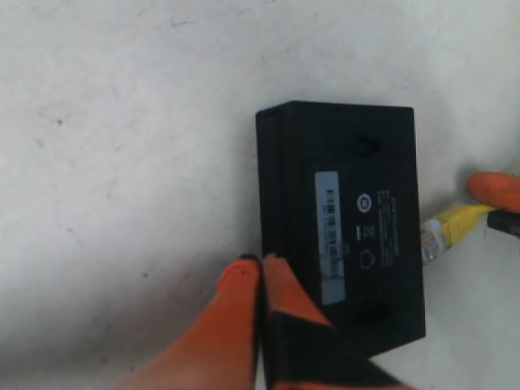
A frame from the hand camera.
For the fingers to point right at the black network box located at 357,162, the wrist-cam view says move up.
Measured against the claw, the black network box located at 357,162 lies right.
